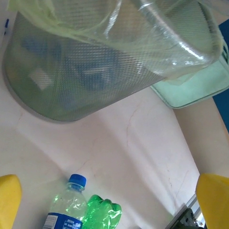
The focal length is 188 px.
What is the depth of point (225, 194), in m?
0.07
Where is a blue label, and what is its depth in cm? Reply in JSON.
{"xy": [65, 221], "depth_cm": 26.8}
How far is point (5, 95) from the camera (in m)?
0.33
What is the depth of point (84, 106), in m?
0.30
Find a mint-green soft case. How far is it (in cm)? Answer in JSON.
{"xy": [193, 88], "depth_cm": 59.7}
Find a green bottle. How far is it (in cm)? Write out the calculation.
Pixel: (102, 214)
Edges: (87, 211), (119, 220)
Apparent span = sqrt((119 - 87)**2 + (220 - 211)**2) = 33 px
Actual span ~ 5.8 cm
Distance from the camera = focal length * actual span / apparent span = 188 * 5.8 / 33 = 33.0 cm
